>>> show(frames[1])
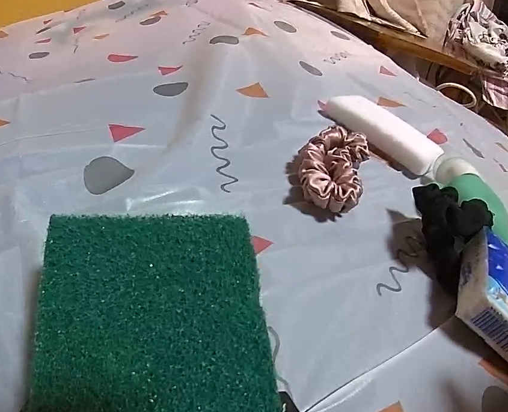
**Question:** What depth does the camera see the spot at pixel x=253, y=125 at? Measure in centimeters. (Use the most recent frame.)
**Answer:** approximately 26.7 cm

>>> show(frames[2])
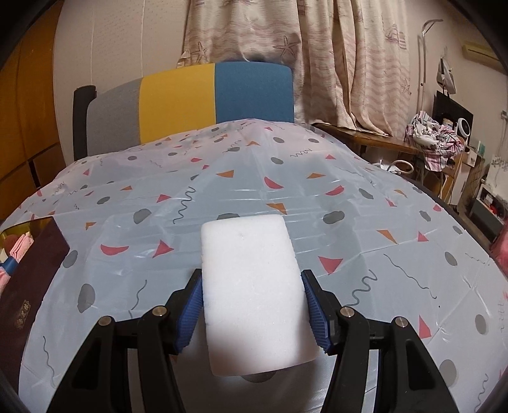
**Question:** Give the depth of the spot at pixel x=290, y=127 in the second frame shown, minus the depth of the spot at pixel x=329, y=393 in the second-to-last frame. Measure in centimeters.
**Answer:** 45.2 cm

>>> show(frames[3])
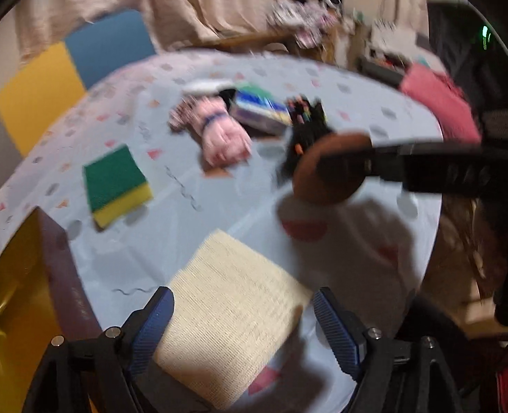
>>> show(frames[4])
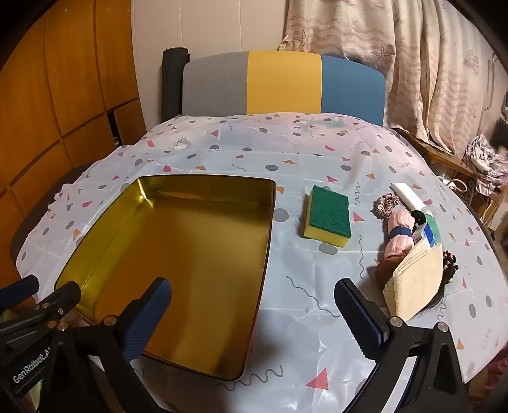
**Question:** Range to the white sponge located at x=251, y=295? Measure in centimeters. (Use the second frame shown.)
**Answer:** approximately 9.9 cm

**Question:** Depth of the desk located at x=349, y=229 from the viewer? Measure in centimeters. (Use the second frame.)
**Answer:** approximately 22.8 cm

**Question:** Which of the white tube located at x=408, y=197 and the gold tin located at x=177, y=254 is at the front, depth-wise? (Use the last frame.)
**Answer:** the gold tin

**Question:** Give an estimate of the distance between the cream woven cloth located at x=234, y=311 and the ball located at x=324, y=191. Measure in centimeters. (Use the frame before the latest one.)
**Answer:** approximately 10.4 cm

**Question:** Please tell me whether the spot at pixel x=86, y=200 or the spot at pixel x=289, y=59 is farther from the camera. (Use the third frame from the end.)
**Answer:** the spot at pixel x=289, y=59

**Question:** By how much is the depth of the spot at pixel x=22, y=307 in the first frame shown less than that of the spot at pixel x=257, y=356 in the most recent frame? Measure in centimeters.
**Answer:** 4.9 cm

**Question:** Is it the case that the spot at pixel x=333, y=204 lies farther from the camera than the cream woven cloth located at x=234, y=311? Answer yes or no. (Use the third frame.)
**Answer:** yes

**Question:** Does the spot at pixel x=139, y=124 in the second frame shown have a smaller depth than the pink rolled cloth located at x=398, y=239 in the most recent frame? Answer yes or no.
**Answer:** no

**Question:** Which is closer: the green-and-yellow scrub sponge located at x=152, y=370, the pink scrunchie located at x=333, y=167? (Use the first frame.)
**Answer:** the green-and-yellow scrub sponge

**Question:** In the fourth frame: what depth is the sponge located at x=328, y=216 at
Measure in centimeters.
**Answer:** approximately 28.3 cm

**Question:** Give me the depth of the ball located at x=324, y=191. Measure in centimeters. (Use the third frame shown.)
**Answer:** approximately 14.8 cm

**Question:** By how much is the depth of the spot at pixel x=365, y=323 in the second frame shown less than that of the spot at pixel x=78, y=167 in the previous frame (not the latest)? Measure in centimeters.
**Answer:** 20.9 cm

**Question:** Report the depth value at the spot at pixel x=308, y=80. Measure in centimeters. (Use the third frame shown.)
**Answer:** approximately 41.1 cm

